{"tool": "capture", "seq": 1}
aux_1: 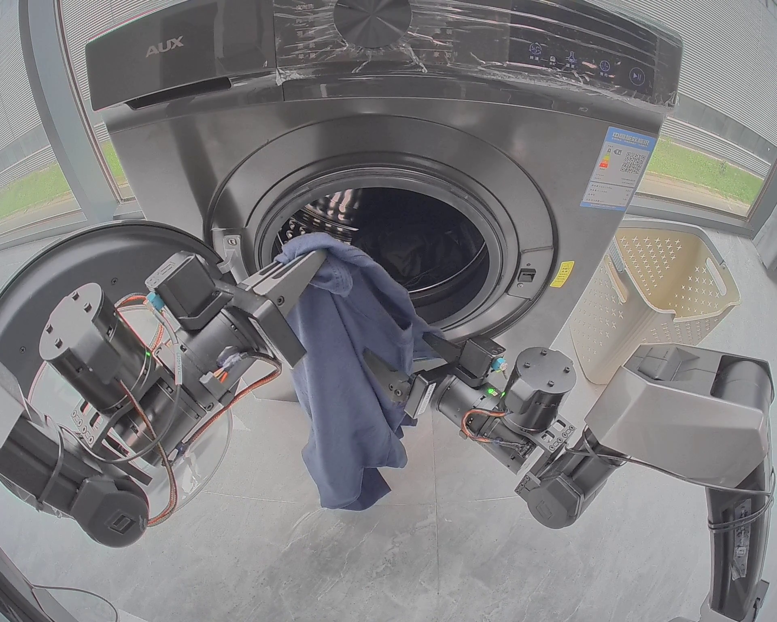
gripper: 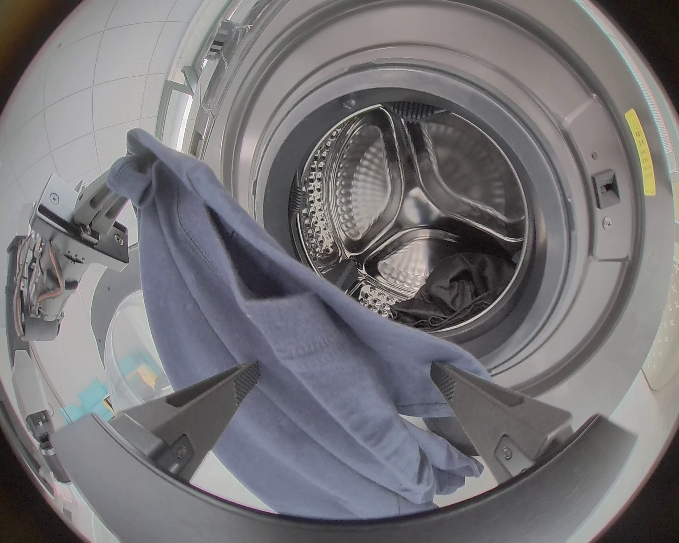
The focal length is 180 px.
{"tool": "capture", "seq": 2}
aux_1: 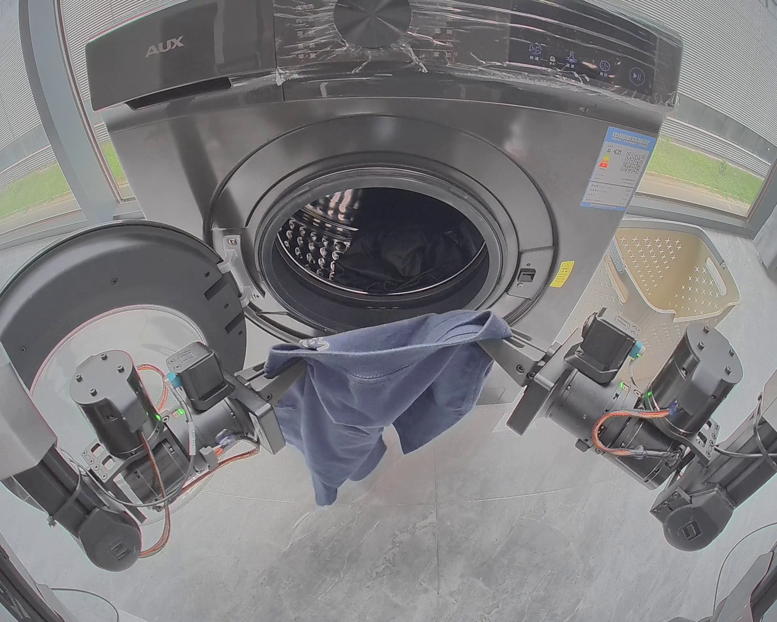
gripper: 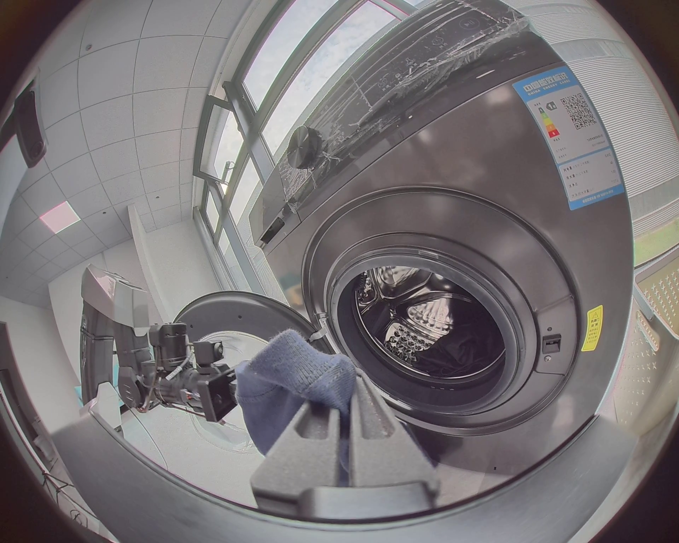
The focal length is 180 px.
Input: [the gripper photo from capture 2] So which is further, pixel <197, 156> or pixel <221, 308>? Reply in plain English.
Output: Between pixel <221, 308> and pixel <197, 156>, the one that lies farther from the camera is pixel <197, 156>.
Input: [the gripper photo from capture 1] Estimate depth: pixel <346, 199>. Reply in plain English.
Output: Seen from the camera, pixel <346, 199> lies at a depth of 488 mm.
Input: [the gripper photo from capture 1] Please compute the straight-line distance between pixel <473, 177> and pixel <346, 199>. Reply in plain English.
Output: In the real scene, pixel <473, 177> and pixel <346, 199> are separated by 317 mm, point to point.
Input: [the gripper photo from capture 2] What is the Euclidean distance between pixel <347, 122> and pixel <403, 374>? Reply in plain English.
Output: From pixel <347, 122> to pixel <403, 374> it is 464 mm.
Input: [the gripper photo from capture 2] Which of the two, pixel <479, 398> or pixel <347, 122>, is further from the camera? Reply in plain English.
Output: Measured from the camera, the farther of pixel <479, 398> and pixel <347, 122> is pixel <479, 398>.
